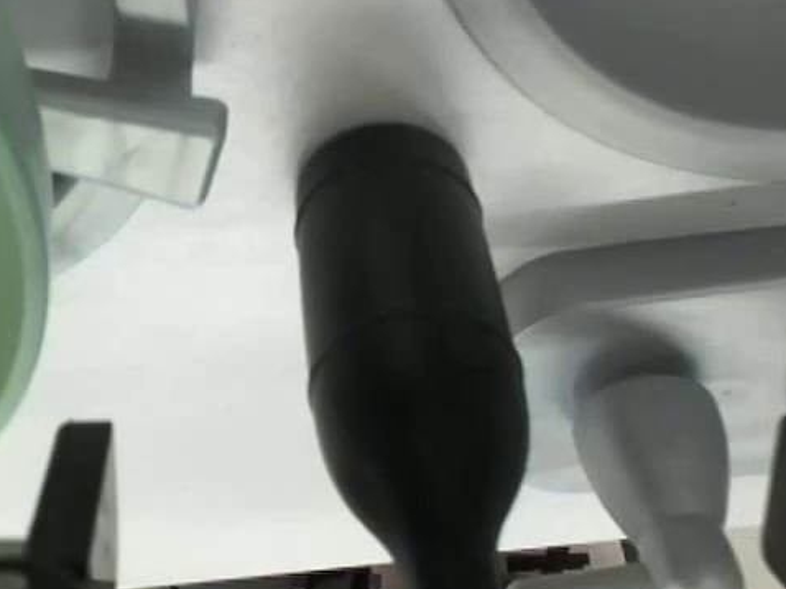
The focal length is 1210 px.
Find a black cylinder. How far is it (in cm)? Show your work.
Pixel: (410, 351)
Edge pixels: (314, 414), (524, 397)
Apparent size = √((524 − 314)² + (414 − 397)²) = 211 px
Physical size ≈ 3.2 cm
Depth = focal length × physical size / apparent size = 1210 × 3.2 / 211 = 18.4 cm
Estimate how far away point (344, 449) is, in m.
0.18
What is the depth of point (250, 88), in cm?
21.7
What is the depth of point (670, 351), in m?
0.23
